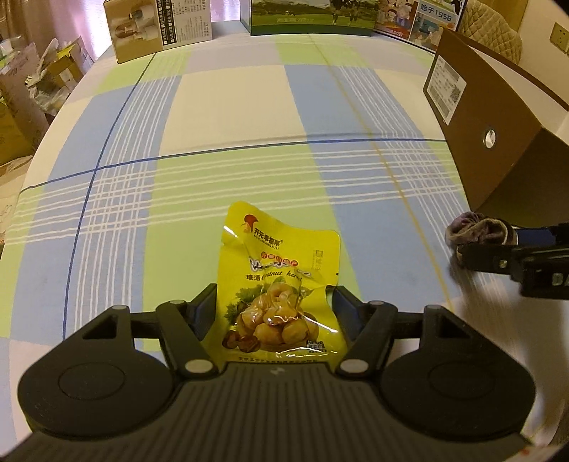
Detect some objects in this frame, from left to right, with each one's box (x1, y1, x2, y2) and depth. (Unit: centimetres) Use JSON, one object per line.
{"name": "brown cardboard box", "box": [103, 0, 212, 63], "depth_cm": 30.8}
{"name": "green box", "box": [240, 0, 378, 36], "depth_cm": 36.9}

